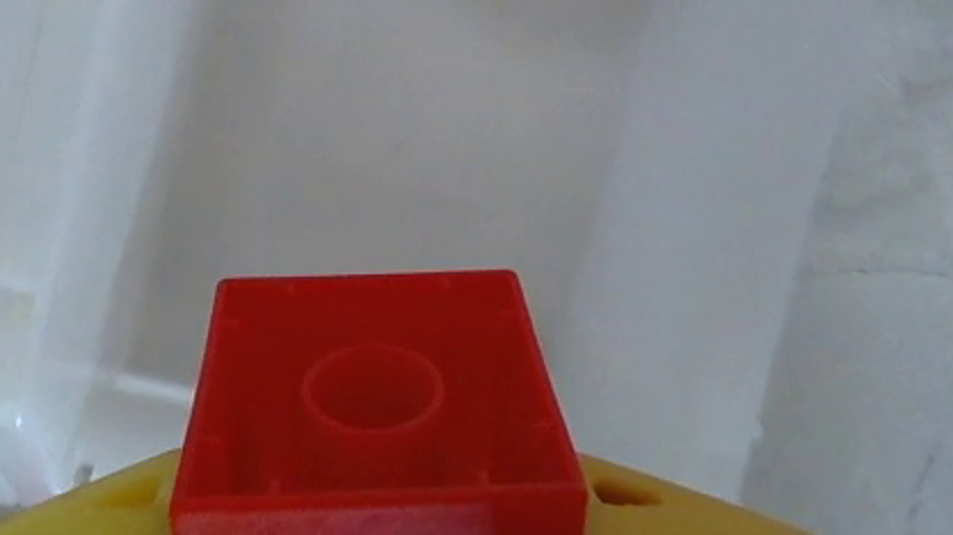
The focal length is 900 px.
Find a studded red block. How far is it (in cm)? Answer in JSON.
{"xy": [380, 506], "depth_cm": 6.3}
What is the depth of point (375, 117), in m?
0.211
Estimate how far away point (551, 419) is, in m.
0.071
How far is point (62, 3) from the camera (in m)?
0.130
